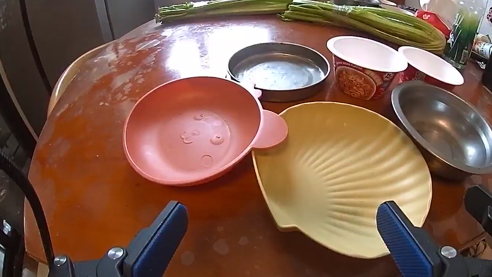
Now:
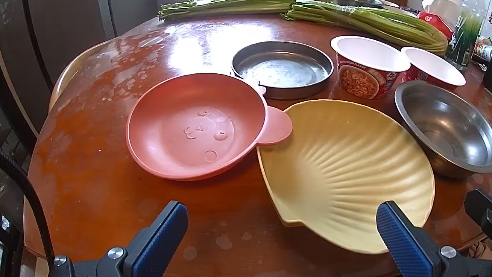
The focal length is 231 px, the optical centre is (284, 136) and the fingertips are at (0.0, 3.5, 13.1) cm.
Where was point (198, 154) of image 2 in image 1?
[195, 159]
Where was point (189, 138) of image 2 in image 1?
[186, 143]
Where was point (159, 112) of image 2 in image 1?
[156, 117]
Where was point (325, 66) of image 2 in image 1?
[322, 67]
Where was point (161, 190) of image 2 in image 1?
[159, 196]
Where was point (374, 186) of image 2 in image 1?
[371, 189]
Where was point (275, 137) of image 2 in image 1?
[270, 141]
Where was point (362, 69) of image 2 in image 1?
[358, 69]
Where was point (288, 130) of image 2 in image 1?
[283, 134]
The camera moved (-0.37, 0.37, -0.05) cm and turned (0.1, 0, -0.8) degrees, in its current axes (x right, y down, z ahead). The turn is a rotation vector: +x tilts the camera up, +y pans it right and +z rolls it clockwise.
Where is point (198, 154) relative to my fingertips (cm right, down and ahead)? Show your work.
Match in image 1: (195, 159)
Lens distortion: small
Corrected for the turn = (195, 159) rotated by (-0.1, 0, 0.8) degrees = (195, 158)
Disparity in y = 158 - 154 = 4 px, too small to triangulate
Depth by eye ≈ 19.5 cm
Right of the camera ≈ -7.6 cm
Down from the camera ≈ 1.6 cm
From the fingertips = (right, down, depth) - fingertips = (-7.6, 1.6, 19.5) - (0.0, 3.5, 13.1) = (-7.6, -1.9, 6.4) cm
Would closing now pinch that exact spot? no
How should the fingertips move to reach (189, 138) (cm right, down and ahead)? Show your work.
Match in image 1: (186, 143)
Lens distortion: small
Corrected for the turn = (186, 143) rotated by (-0.1, 0, 0.8) degrees = (186, 142)
Disparity in y = 142 - 138 = 4 px, too small to triangulate
Depth by eye ≈ 20.8 cm
Right of the camera ≈ -9.0 cm
Down from the camera ≈ 0.2 cm
From the fingertips = (right, down, depth) - fingertips = (-9.0, 0.2, 20.8) - (0.0, 3.5, 13.1) = (-9.0, -3.3, 7.7) cm
Would closing now pinch that exact spot? no
